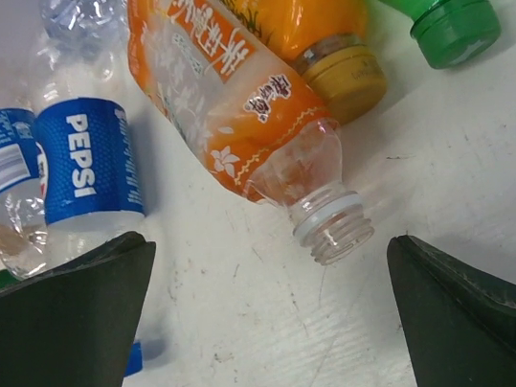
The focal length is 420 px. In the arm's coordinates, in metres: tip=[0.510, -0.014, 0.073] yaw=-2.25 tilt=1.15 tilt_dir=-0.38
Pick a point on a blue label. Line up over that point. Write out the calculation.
Blue label: at (90, 184)
Going straight down, the gripper lands at: (295, 244)
Offset right in the picture ≈ -0.141 m
Offset up in the picture ≈ 0.041 m
Picture right, in the arm's axes = (cos(yaw), sin(yaw)) = (cos(-2.25), sin(-2.25)) = (-0.628, -0.778)
Picture up, in the arm's axes = (-sin(yaw), cos(yaw)) = (0.778, -0.628)
Move = offset right × picture right + offset up × picture up = -0.141 × (-0.628, -0.778) + 0.041 × (0.778, -0.628) = (0.120, 0.084) m
New position = tip + move = (0.510, -0.014) + (0.120, 0.084) = (0.630, 0.070) m
Length of the move = √(0.120² + 0.084²) = 0.146 m
Lined up to begin with (within 0.02 m)? 0.146 ≥ 0.02, so no
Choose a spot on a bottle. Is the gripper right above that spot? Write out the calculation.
Bottle: at (254, 122)
Going straight down, the gripper lands at: (295, 244)
Offset right in the picture ≈ -0.008 m
Offset up in the picture ≈ 0.047 m
Picture right, in the arm's axes = (cos(yaw), sin(yaw)) = (cos(-2.25), sin(-2.25)) = (-0.628, -0.778)
Picture up, in the arm's axes = (-sin(yaw), cos(yaw)) = (0.778, -0.628)
Move = offset right × picture right + offset up × picture up = -0.008 × (-0.628, -0.778) + 0.047 × (0.778, -0.628) = (0.042, -0.023) m
New position = tip + move = (0.510, -0.014) + (0.042, -0.023) = (0.552, -0.037) m
Length of the move = √(0.042² + (-0.023)²) = 0.048 m
Lined up (within 0.02 m)? 0.048 ≥ 0.02, so no
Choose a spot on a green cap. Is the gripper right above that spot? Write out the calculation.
Green cap: at (457, 29)
Going straight down, the gripper lands at: (295, 244)
Offset right in the picture ≈ 0.064 m
Offset up in the picture ≈ 0.084 m
Picture right, in the arm's axes = (cos(yaw), sin(yaw)) = (cos(-2.25), sin(-2.25)) = (-0.628, -0.778)
Picture up, in the arm's axes = (-sin(yaw), cos(yaw)) = (0.778, -0.628)
Move = offset right × picture right + offset up × picture up = 0.064 × (-0.628, -0.778) + 0.084 × (0.778, -0.628) = (0.025, -0.103) m
New position = tip + move = (0.510, -0.014) + (0.025, -0.103) = (0.535, -0.117) m
Length of the move = √(0.025² + (-0.103)²) = 0.106 m
Lined up (within 0.02 m)? 0.106 ≥ 0.02, so no
